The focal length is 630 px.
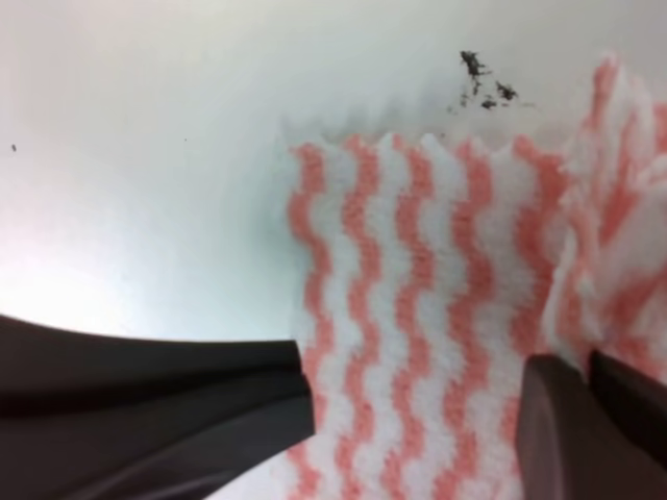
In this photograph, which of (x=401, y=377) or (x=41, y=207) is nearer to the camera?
(x=401, y=377)

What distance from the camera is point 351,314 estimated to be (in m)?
0.17

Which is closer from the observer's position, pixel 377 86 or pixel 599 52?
pixel 599 52

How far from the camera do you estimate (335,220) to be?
0.17 metres

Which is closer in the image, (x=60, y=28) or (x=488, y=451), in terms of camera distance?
(x=488, y=451)

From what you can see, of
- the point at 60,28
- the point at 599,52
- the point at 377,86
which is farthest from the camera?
the point at 60,28

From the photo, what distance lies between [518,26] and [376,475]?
11.5cm

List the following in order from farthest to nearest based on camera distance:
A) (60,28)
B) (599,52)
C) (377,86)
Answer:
(60,28), (377,86), (599,52)

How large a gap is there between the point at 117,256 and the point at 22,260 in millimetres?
54

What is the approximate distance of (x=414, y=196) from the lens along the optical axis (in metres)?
0.15

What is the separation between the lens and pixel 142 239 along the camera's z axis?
210mm

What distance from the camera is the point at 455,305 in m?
0.15

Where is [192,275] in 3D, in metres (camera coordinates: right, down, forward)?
(-0.041, 0.002, 0.200)

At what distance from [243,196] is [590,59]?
9.7 cm

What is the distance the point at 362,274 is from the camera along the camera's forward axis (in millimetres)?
164

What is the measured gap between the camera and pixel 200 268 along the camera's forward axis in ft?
0.65

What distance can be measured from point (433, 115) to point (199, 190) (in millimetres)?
77

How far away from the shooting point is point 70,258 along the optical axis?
230 millimetres

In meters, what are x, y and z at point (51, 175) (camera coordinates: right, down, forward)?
(-0.097, -0.034, 0.229)

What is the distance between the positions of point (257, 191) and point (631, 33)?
0.327ft

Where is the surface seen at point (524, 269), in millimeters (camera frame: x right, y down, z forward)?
(45, 0, 140)

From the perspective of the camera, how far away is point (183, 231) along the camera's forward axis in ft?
0.65
